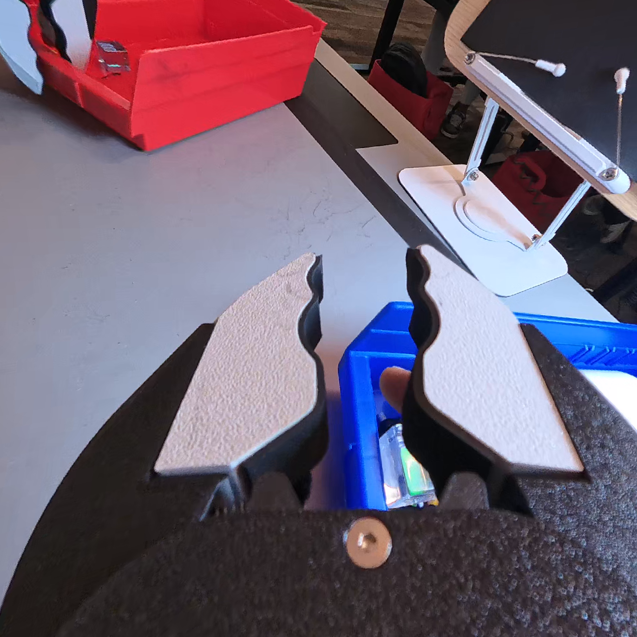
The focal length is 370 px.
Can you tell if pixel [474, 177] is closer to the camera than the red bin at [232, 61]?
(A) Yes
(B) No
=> B
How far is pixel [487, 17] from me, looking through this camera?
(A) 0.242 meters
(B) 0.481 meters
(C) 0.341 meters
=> C
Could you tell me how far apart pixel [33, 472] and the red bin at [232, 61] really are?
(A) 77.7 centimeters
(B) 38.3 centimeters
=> B
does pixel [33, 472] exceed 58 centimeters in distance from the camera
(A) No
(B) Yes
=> A
